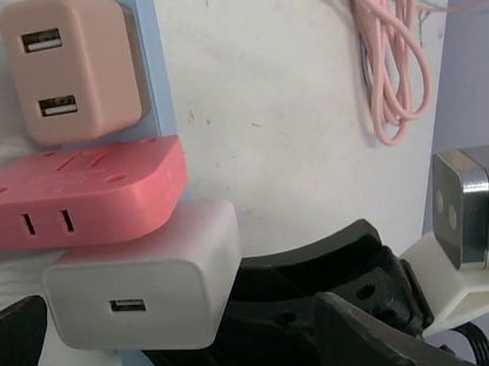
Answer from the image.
To get my fingers lined up with the white charger at column 141, row 278, which way and how far do I move sideways? Reply in plain English.
Relative to the jaws, the side-to-side position of the white charger at column 141, row 278 is 10 mm left.
Distance of the tan-pink USB charger at column 72, row 67 from the gripper fingertips? Reply in plain English.
Straight-line range from the fingertips to the tan-pink USB charger at column 72, row 67: 78 mm.
What's the sideways correction so the jaws line up with the red adapter at column 74, row 192? Reply in plain English.
Seen from the wrist camera, the red adapter at column 74, row 192 is offset from the fingertips by 29 mm left.
